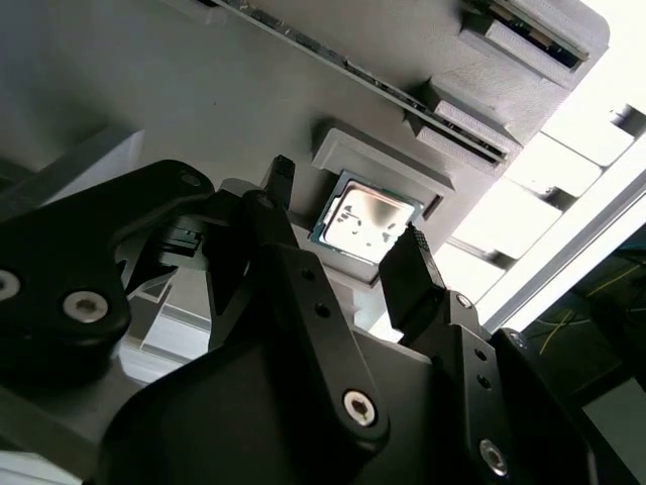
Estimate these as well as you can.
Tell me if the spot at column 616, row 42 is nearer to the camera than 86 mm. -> no
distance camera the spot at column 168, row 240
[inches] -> Close to 4.0 in.
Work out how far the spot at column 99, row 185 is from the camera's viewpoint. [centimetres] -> I'd say 9.0 cm.
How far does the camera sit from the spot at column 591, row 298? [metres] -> The depth is 1.275 m.
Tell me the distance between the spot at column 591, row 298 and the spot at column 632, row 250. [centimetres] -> roughly 25.0 cm
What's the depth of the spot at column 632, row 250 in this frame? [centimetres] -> 108.4 cm or so.
